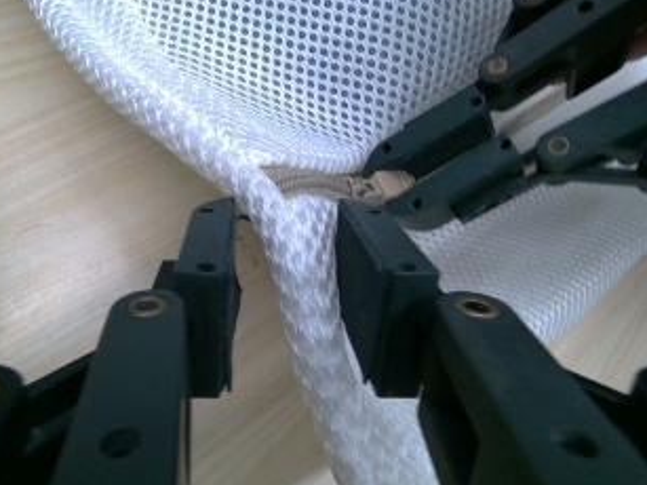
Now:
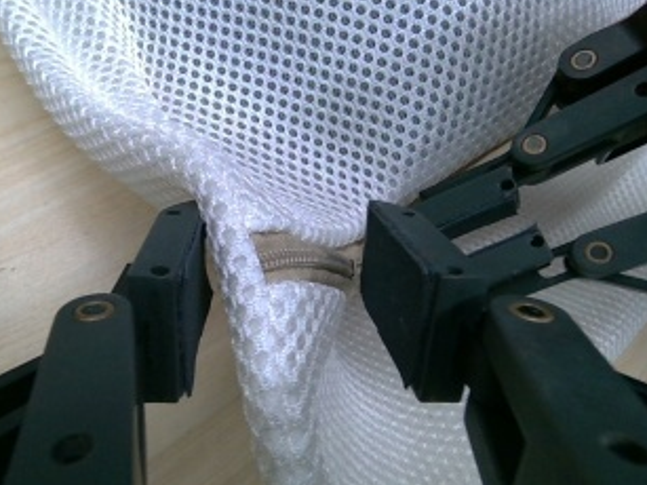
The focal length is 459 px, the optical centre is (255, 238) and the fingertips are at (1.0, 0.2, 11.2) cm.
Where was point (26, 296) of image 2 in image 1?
[60, 246]
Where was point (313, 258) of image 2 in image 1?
[313, 178]
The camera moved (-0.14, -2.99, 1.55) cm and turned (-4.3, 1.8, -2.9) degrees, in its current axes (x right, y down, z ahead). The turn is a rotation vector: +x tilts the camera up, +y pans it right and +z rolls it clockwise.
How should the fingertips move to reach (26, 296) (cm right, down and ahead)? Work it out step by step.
Same point in image 1: (60, 246)
Lens distortion: small
Without the rotation = (60, 246) rotated by (4.3, -1.8, 2.9) degrees = (43, 201)
Parallax in y = 201 - 296 = -95 px
Pixels from centre = 201 - 238 = -37 px
Depth = (focal length * move down - pixels from centre * move ahead) / parallax = (459 * (-2.99) - (-37) * 1.55) / (-95) = (-1372.41 - (-57.35)) / (-95) = -1315.06 / (-95) = 13.8 cm
Right of the camera = (x - centre x) * depth / focal length = (26 - 255) * 13.8 / 459 = -6.9 cm
Down from the camera = (y - centre y) * depth / focal length = (296 - 238) * 13.8 / 459 = 1.7 cm
Offset = (right, down, depth) - fingertips = (-6.9, 1.7, 13.8) - (1.0, 0.2, 11.2) = (-7.9, 1.5, 2.6) cm
Is that point where the fingertips would close? no
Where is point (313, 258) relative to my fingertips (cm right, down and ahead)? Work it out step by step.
Same point in image 1: (313, 178)
Lens distortion: small
Without the rotation = (313, 178) rotated by (4.3, -1.8, 2.9) degrees = (303, 146)
Parallax in y = 146 - 258 = -112 px
Pixels from centre = 146 - 238 = -92 px
Depth = (focal length * move down - pixels from centre * move ahead) / parallax = (459 * (-2.99) - (-92) * 1.55) / (-112) = (-1372.41 - (-142.6)) / (-112) = -1229.81 / (-112) = 11.0 cm
Right of the camera = (x - centre x) * depth / focal length = (313 - 255) * 11.0 / 459 = 1.4 cm
Down from the camera = (y - centre y) * depth / focal length = (258 - 238) * 11.0 / 459 = 0.5 cm
Offset = (right, down, depth) - fingertips = (1.4, 0.5, 11.0) - (1.0, 0.2, 11.2) = (0.4, 0.3, -0.2) cm
Is that point where the fingertips would close? yes
